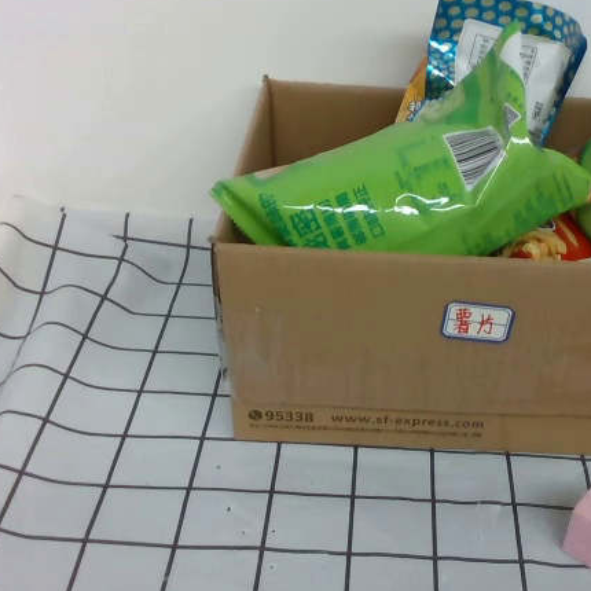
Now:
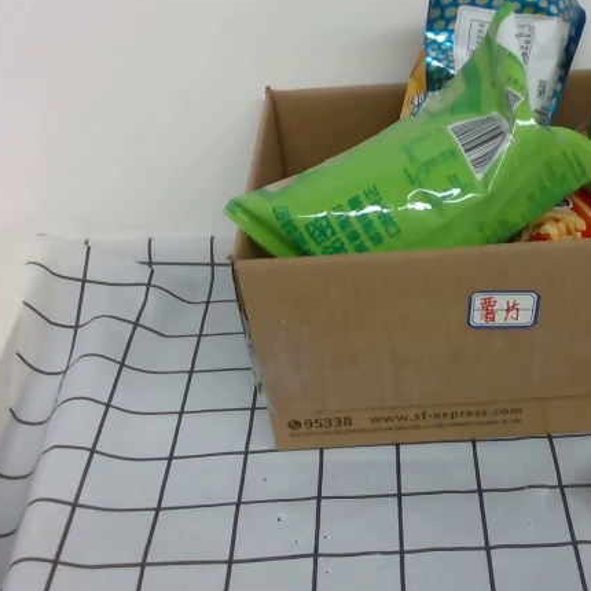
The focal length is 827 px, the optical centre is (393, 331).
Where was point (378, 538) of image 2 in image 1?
[327, 537]
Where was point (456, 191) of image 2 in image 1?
[445, 200]
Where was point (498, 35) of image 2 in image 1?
[502, 51]
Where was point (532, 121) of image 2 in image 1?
[527, 140]
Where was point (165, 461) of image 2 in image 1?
[119, 438]
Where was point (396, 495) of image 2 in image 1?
[349, 496]
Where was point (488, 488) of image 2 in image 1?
[442, 499]
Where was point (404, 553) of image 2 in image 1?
[351, 555]
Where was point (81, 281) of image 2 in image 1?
[53, 247]
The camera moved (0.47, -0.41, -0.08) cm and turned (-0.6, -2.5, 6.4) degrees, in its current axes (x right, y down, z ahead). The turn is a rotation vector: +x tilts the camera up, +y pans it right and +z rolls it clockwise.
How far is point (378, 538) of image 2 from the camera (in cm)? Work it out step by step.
In image 1: (327, 537)
Lens distortion: small
With the camera's turn undone = (327, 537) rotated by (0.6, 2.5, -6.4) degrees = (386, 531)
Parallax in x = 386 - 378 = 8 px, too small to triangulate
Depth by eye ≈ 48.0 cm
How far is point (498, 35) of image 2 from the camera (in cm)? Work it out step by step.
In image 1: (502, 51)
Lens distortion: small
With the camera's turn undone = (502, 51) rotated by (0.6, 2.5, -6.4) degrees = (507, 27)
Parallax in x = 507 - 498 = 9 px, too small to triangulate
Depth by eye ≈ 44.4 cm
